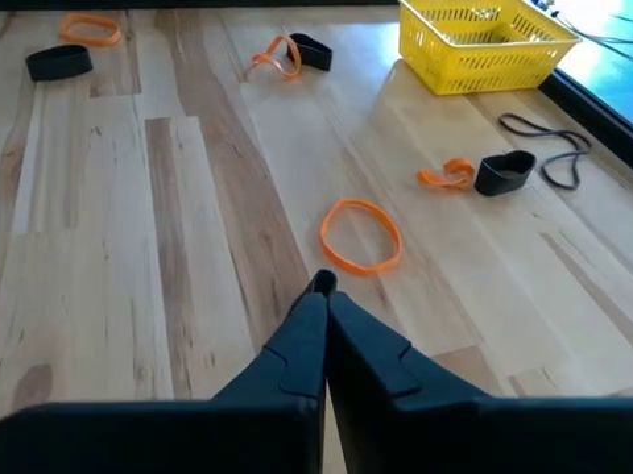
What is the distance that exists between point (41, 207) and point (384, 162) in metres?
0.253

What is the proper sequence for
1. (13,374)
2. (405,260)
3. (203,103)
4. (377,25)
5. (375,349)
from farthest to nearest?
(377,25)
(203,103)
(405,260)
(13,374)
(375,349)

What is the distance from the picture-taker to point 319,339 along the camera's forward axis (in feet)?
0.252

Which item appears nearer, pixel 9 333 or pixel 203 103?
pixel 9 333

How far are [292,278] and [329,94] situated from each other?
21.9cm

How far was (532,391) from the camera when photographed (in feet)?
0.783

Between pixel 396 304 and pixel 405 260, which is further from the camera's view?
pixel 405 260

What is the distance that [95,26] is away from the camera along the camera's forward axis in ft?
1.439

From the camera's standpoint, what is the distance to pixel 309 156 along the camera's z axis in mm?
344

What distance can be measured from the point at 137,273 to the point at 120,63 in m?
0.254

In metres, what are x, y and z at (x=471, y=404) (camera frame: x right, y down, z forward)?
(0.014, 0.015, 0.040)

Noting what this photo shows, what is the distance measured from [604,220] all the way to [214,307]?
30.2cm

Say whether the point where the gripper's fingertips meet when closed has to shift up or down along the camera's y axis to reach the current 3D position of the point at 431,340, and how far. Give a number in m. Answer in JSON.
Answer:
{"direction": "down", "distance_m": 0.041}

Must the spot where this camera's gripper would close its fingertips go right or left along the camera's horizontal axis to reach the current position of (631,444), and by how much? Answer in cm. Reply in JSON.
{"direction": "right", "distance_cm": 2.2}

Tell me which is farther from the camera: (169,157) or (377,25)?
(377,25)

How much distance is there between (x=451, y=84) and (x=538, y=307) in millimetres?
240

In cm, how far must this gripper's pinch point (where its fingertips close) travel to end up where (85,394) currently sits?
15.9

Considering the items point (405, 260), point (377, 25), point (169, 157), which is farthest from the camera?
point (377, 25)

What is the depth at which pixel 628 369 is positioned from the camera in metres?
0.256

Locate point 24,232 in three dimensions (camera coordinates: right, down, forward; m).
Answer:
(-0.183, -0.003, 0.256)

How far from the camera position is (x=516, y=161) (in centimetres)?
35.0

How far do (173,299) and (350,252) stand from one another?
0.115 meters

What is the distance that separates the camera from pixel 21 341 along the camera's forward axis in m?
0.212

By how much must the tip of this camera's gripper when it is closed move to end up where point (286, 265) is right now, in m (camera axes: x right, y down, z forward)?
(-0.023, -0.001, 0.160)

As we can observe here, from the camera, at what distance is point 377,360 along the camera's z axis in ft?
0.229

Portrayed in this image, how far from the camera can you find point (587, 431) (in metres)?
0.036

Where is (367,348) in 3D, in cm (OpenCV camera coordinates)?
(0.9, 1.9, 7.4)
